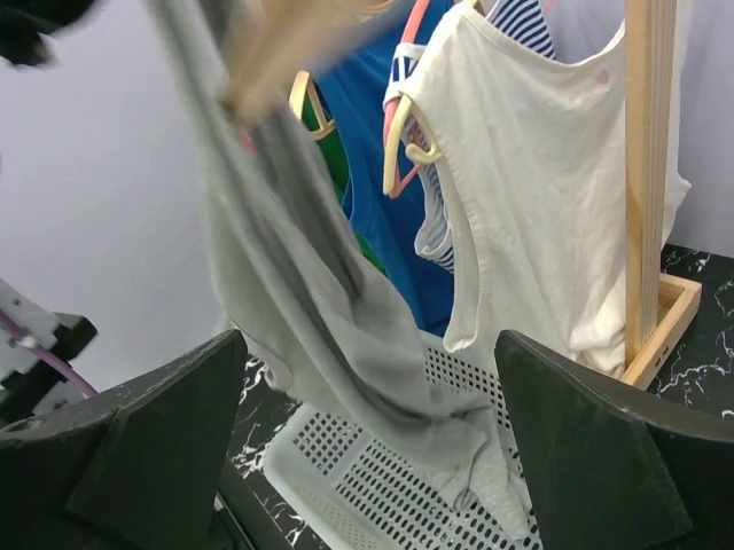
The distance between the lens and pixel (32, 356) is 0.33 m.
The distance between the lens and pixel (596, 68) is 0.39 m.
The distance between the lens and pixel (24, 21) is 0.19 m.
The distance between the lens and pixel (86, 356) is 0.78 m.
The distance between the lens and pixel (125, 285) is 0.78 m.
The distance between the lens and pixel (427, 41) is 0.36 m.
